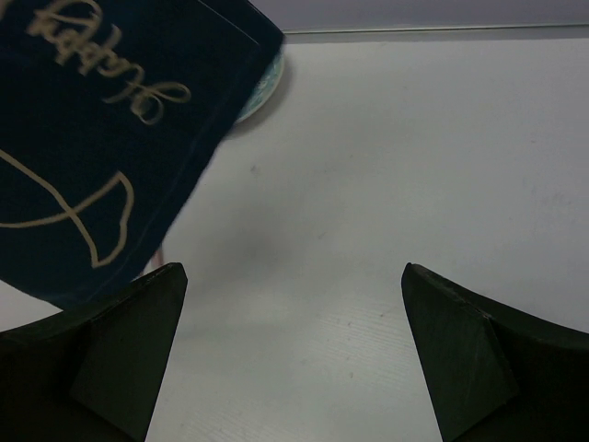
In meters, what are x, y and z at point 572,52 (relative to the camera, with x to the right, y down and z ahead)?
(0.349, -0.208, 0.444)

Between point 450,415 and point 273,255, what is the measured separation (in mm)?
356

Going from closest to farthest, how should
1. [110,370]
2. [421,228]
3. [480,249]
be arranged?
[110,370] → [480,249] → [421,228]

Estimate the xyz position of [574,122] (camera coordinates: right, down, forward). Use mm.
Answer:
(318, -110, 402)

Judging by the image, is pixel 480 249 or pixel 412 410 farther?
pixel 480 249

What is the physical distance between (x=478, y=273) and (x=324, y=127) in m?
0.279

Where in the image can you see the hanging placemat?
(102, 138)

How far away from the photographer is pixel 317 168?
48.9 cm

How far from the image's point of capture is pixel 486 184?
40.3 centimetres

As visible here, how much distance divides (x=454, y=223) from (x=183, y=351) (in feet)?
1.136

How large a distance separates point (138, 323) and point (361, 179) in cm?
38.5

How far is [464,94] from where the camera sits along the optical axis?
1.529ft

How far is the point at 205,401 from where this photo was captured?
1.305ft

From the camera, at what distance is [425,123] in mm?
465

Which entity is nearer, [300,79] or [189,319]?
[189,319]

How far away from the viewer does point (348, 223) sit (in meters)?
0.437

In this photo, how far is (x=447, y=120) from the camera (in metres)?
0.457

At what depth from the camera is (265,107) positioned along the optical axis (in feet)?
1.890
